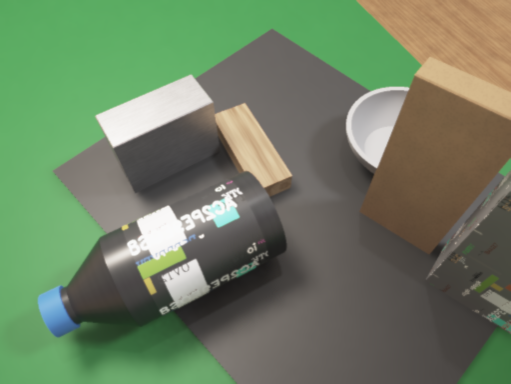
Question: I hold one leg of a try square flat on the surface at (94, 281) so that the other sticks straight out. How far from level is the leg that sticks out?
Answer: Roughly 56°

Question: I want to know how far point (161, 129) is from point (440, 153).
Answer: Roughly 7.7 inches

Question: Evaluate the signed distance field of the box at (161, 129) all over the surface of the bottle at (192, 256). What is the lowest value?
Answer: Roughly 2.0 inches

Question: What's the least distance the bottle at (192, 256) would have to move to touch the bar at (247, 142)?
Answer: Roughly 0.3 inches

